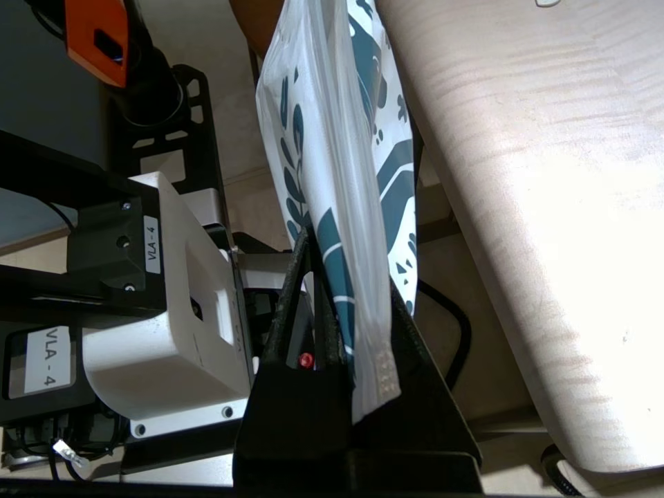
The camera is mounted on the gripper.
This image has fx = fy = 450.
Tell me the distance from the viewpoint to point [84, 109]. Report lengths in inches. approximately 37 inches
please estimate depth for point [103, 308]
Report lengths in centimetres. approximately 24 centimetres
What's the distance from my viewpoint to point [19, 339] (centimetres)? approximately 48 centimetres
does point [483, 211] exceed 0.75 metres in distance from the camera no
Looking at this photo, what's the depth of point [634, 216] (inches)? approximately 13 inches
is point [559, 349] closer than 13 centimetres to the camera no
